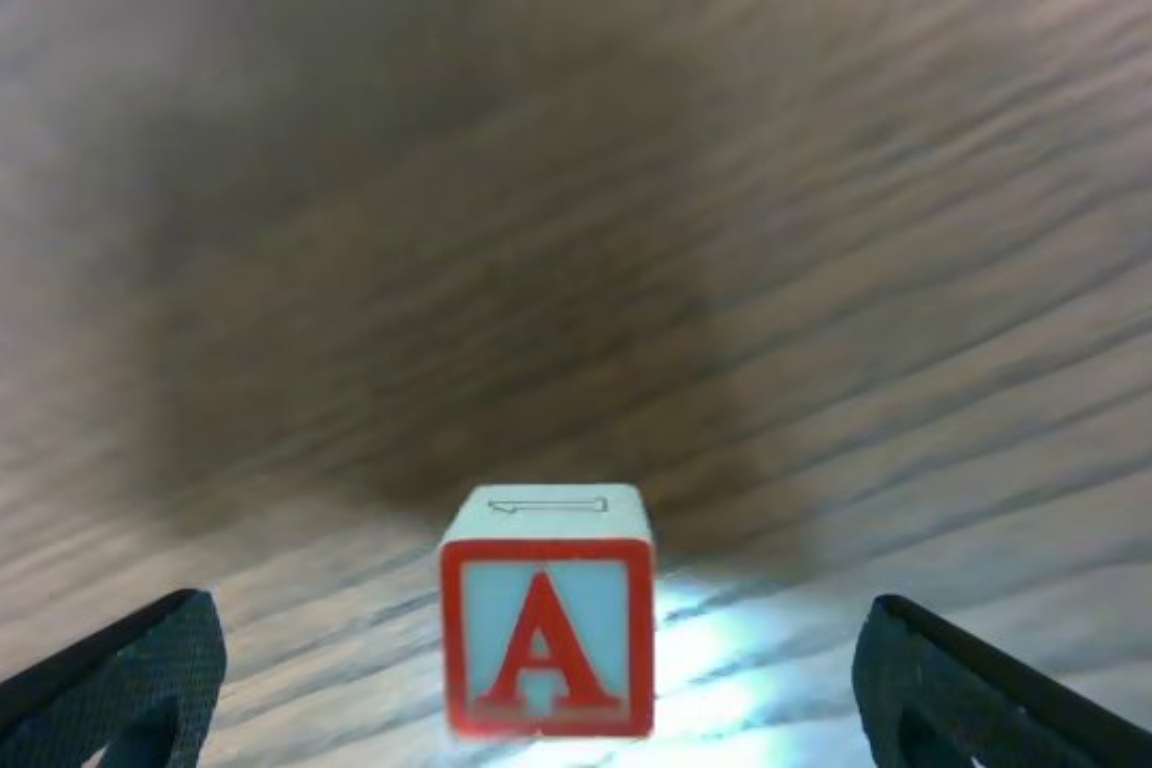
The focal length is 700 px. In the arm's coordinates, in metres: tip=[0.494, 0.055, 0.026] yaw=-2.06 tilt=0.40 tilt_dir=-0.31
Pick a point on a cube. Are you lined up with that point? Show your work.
Cube: pixel (549, 636)
Where the gripper would land: (525, 630)
Gap right in the picture ≈ 0.004 m
Gap up in the picture ≈ 0.000 m
Picture right, in the arm's axes = (cos(yaw), sin(yaw)) = (cos(-2.06), sin(-2.06)) = (-0.470, -0.883)
Picture up, in the arm's axes = (-sin(yaw), cos(yaw)) = (0.883, -0.470)
Move = gap right × picture right + gap up × picture up = 0.004 × (-0.470, -0.883) + 0.000 × (0.883, -0.470) = (-0.002, -0.004) m
Target = tip + move = (0.494, 0.055) + (-0.002, -0.004) = (0.492, 0.051) m
Length of the move = √((-0.002)² + (-0.004)²) = 0.004 m
Lined up (within 0.02 m)? 0.004 < 0.02, so yes
